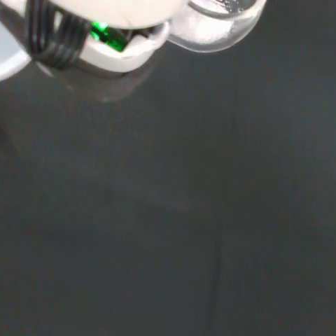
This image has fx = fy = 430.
Question: Can you tell how far pixel (49, 295) is from the camera? Answer in a sentence.
Answer: Pixel (49, 295) has a depth from the camera of 30.9 cm.

Question: Can you tell how far pixel (307, 37) is from the camera? Answer in a sentence.
Answer: Pixel (307, 37) has a depth from the camera of 58.9 cm.

Question: Can you tell how far pixel (163, 122) is from the camera? Answer in a sentence.
Answer: Pixel (163, 122) has a depth from the camera of 41.4 cm.

Question: Can you tell how far pixel (319, 223) is from the camera? Answer in a sentence.
Answer: Pixel (319, 223) has a depth from the camera of 47.3 cm.

